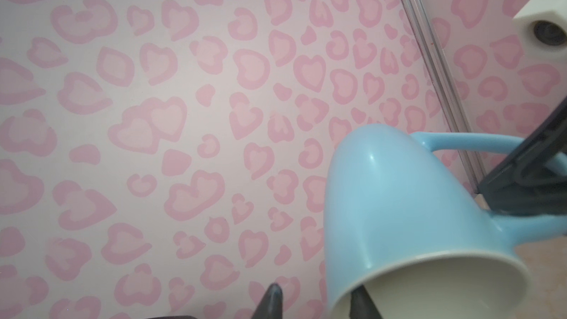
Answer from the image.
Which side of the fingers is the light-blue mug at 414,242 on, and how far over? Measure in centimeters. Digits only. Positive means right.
3.6

